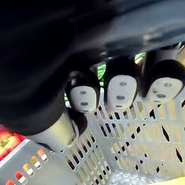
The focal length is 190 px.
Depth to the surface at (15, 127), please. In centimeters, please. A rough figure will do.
7 centimeters
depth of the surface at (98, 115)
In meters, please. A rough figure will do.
0.33 meters
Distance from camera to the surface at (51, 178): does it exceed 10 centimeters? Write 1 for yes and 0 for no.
1
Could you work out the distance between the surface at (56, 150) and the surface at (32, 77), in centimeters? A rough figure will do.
6 centimeters
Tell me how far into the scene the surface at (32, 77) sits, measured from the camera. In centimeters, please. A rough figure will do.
6 centimeters
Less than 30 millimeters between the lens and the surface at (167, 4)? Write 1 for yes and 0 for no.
0
